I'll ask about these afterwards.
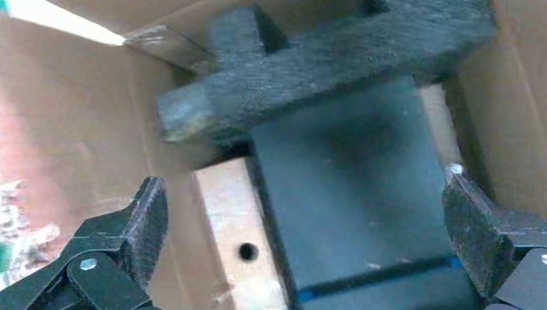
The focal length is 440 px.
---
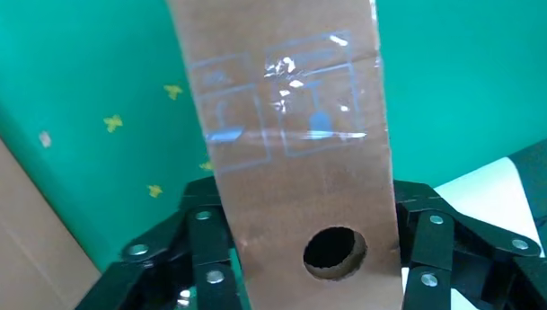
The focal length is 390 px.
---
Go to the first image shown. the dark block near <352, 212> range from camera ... 14.5 inches
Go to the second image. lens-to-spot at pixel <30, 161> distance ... 13.2 inches
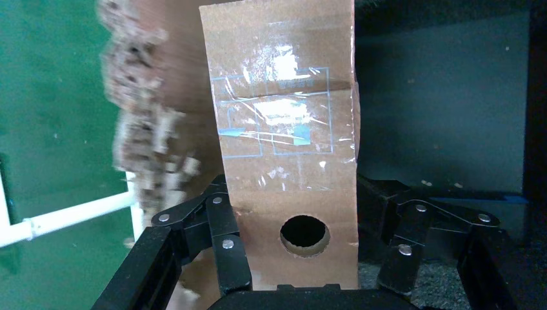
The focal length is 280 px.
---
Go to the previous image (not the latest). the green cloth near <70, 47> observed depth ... 12.0 inches
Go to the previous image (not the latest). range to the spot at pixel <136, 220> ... 14.7 inches
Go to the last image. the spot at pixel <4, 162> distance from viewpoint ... 18.7 inches
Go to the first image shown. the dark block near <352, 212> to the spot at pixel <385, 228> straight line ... 1.2 inches
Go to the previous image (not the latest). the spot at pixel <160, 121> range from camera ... 13.4 inches
